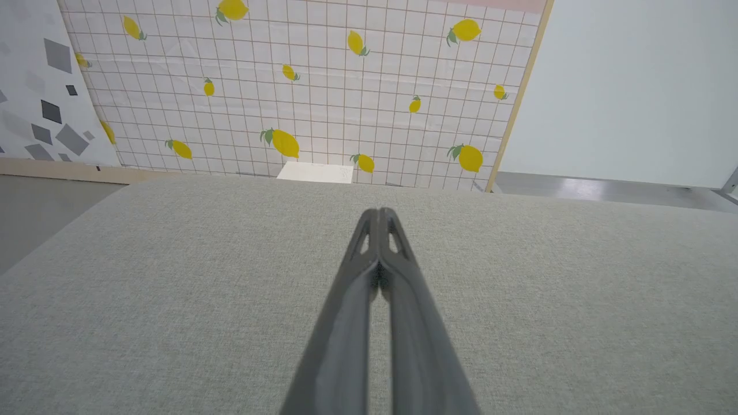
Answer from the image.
How far is the surface at (x=113, y=72) away from the surface at (x=172, y=40), in millimetres? No need to be exact.
=> 217
What's the front-to-back distance from the surface at (x=279, y=180) to the surface at (x=302, y=170), relative to the camera, in millimetres? No need to be exact.
=> 462
Along the viewing direction, how far away is the surface at (x=111, y=282), in millimetres? No need to be exact.
=> 230
Depth estimate for the surface at (x=113, y=72), please. (in millimetres) No need to be exact.
=> 763
What's the distance to the surface at (x=172, y=40) from the camera position, in millimetres? No need to be exact.
=> 721
Now determine: the surface at (x=634, y=216) or the surface at (x=646, y=257), which is farther from the camera?
=> surface at (x=634, y=216)
